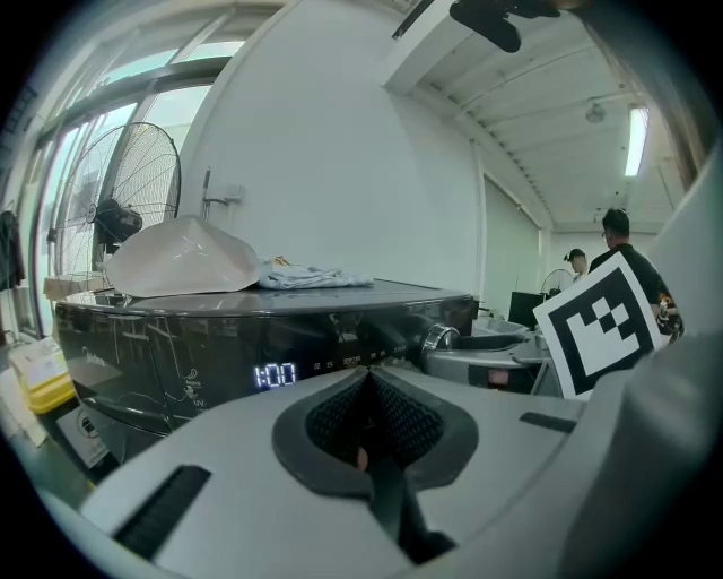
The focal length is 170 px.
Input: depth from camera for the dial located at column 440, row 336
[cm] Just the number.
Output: 17.6
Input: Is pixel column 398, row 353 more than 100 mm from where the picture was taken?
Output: yes
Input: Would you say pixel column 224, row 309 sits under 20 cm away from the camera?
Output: yes
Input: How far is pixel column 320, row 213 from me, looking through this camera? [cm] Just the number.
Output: 82.6
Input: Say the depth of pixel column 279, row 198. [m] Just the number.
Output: 0.730
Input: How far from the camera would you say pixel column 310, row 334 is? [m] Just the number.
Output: 0.125
